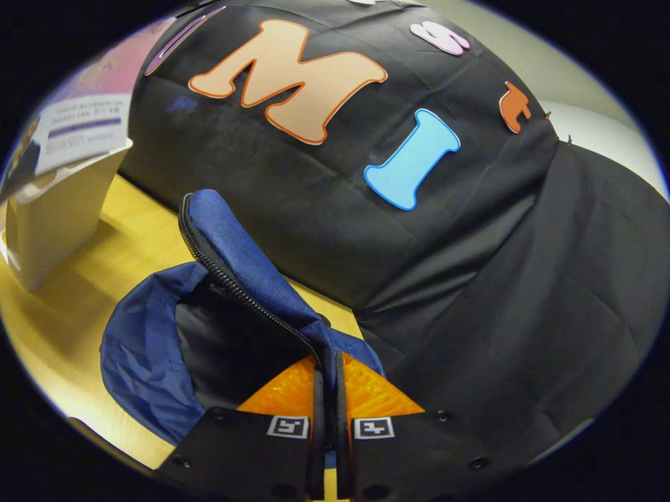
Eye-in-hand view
**Hey, which is nearer the camera, the point at (277, 117) or the point at (326, 240)?**
It looks like the point at (277, 117) is nearer.

**Give the depth of the point at (459, 159) relative to the camera.**
Somewhere near 520 millimeters.

**What's the camera depth reading for the point at (343, 247)?**
Somewhere near 585 millimeters.

**Estimate the camera's range to the point at (514, 333).**
That's 540 millimeters.

**Need to know how much deeper the point at (466, 280) is than the point at (301, 267).**
It's 91 millimeters deeper.

**In three-dimensional space, how far apart are the point at (277, 117) and the point at (459, 159)?**
Roughly 478 millimeters in a straight line.

